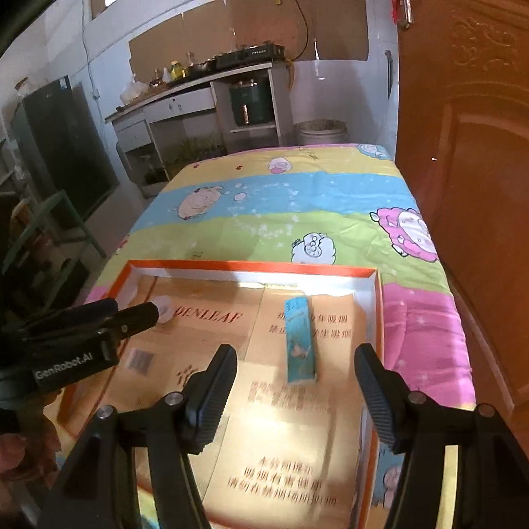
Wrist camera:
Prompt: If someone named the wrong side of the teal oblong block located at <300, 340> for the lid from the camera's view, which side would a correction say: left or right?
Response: left

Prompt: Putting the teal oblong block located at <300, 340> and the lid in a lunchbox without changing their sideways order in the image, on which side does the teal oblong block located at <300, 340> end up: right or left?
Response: right

